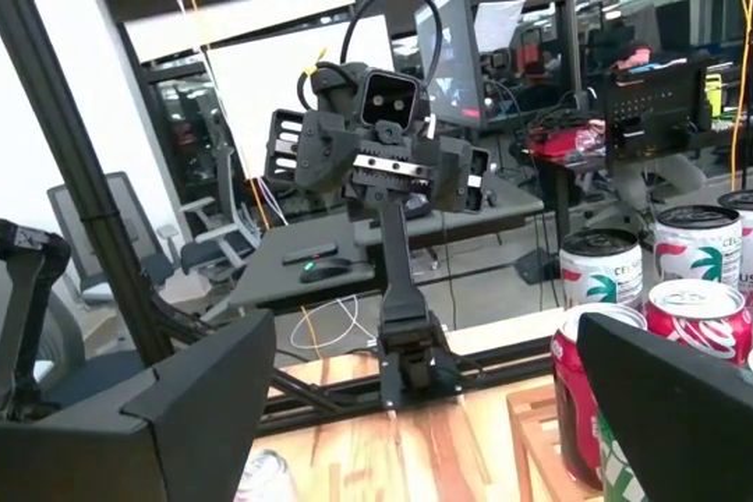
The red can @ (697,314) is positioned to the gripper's right.
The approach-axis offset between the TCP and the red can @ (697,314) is 15.7 centimeters.
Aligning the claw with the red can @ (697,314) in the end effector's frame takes 18.2 centimeters right and 8.3 centimeters down.
